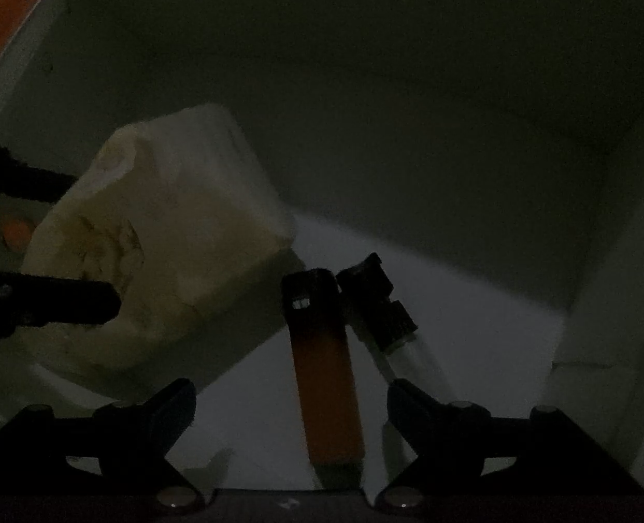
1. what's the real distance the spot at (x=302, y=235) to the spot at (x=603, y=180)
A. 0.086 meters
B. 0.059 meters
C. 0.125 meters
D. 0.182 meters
D. 0.182 meters
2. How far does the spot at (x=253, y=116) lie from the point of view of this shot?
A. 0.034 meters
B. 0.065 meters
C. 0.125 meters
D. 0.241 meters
D. 0.241 meters
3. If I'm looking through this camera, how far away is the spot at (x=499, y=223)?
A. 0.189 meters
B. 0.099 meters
A. 0.189 meters
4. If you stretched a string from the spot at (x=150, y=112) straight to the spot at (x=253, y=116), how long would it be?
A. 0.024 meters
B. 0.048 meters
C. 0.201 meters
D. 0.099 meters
D. 0.099 meters
